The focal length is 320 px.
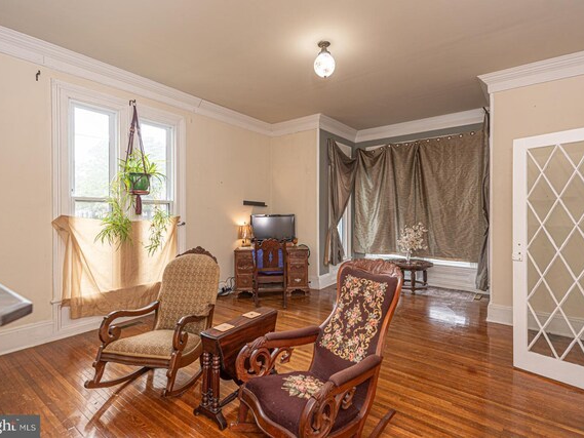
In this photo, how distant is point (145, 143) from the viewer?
4.28 metres

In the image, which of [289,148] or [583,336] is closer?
[583,336]

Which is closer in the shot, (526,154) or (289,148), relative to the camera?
(526,154)

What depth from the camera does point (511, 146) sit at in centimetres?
377

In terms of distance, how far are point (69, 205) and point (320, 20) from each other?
3.24m

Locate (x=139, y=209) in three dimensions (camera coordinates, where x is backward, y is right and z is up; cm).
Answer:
(-392, -188, 11)

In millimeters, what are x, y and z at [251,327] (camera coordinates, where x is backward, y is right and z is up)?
(-2244, -282, -771)

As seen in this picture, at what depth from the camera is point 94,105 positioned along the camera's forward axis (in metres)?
3.73

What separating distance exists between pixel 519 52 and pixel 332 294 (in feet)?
13.2

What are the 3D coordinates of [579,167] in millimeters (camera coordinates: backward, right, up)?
(-2546, 2358, 420)

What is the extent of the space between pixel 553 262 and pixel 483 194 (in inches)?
92.9

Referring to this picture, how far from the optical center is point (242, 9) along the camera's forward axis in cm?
268

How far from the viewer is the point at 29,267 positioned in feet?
10.6

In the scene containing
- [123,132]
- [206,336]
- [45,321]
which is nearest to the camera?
[206,336]

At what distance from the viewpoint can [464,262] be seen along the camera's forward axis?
17.7ft

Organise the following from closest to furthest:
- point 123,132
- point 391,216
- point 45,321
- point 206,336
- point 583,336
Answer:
point 206,336 < point 583,336 < point 45,321 < point 123,132 < point 391,216

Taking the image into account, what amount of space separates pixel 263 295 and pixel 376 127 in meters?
3.89

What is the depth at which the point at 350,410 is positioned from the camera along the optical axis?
1664mm

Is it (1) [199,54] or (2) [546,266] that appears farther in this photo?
(1) [199,54]

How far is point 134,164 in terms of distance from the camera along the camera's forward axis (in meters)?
3.94

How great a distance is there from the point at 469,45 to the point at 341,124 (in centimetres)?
291

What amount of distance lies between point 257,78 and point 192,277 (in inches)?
105

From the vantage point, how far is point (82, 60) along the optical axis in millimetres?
3506
